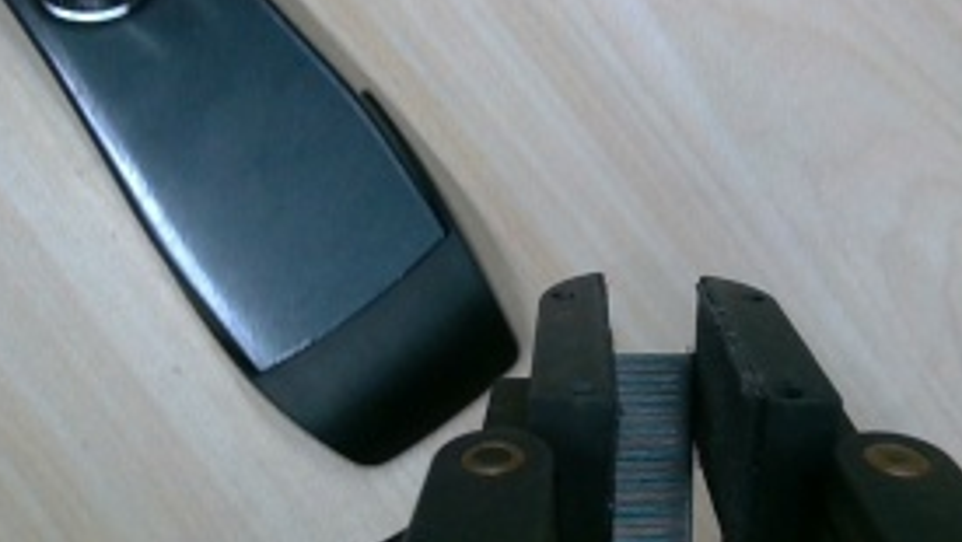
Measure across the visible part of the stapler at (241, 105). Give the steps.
Real size ≈ 4.4 cm
Opposite edges: (123, 185), (321, 53)
Size in pixels = √((321 − 123)² + (185 − 53)²) = 238 px
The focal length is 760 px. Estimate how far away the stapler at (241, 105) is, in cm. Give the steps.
Depth = focal length × real size ÷ size in pixels = 760 × 4.4 ÷ 238 = 14.1 cm
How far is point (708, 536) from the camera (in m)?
0.147
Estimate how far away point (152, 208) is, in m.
0.138
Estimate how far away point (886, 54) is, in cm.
16.0
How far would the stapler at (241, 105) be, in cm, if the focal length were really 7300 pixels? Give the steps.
Depth = focal length × real size ÷ size in pixels = 7300 × 4.4 ÷ 238 = 135.0 cm
